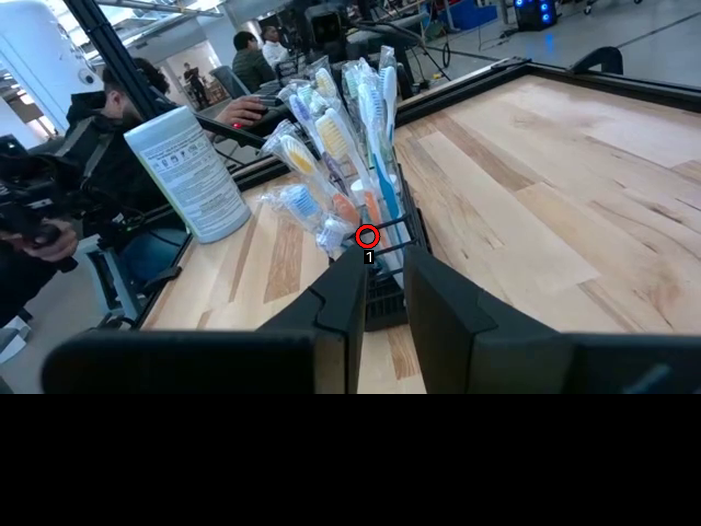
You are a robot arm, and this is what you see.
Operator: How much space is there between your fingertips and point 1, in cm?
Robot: 14.2cm.
